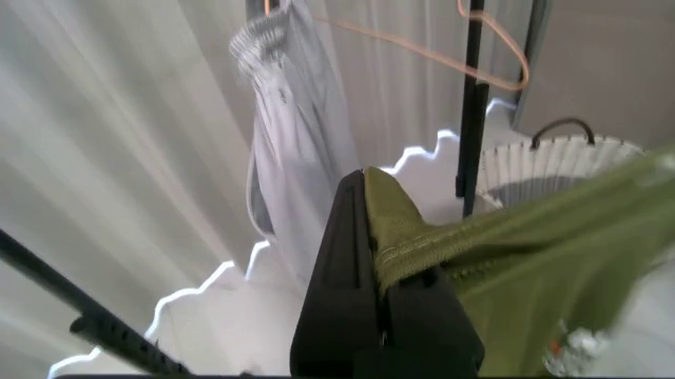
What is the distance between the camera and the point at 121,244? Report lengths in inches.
The point at 121,244 sits about 41.7 inches away.
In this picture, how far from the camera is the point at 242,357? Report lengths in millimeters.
About 1114 millimeters from the camera.
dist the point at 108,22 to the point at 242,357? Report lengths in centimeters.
Close to 101.5 centimeters.
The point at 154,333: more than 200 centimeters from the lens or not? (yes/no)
no
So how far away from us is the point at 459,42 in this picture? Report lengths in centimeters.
It's roughly 135.8 centimeters from the lens.
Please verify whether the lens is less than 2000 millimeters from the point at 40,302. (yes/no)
yes
